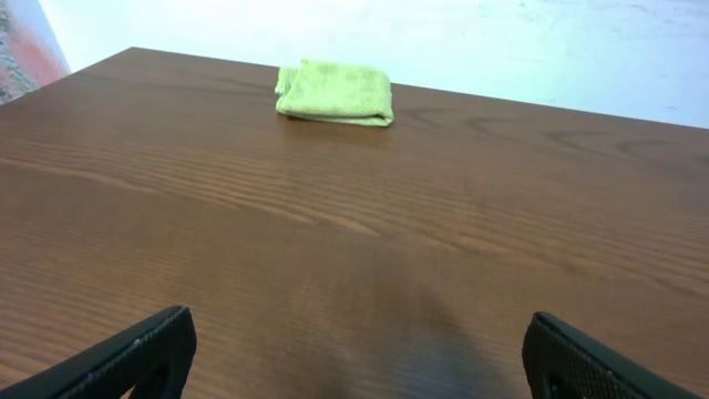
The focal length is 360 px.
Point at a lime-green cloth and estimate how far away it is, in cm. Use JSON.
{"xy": [330, 92], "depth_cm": 47.0}
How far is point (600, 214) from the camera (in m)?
0.365
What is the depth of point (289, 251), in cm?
30.5
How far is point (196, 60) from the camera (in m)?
0.616
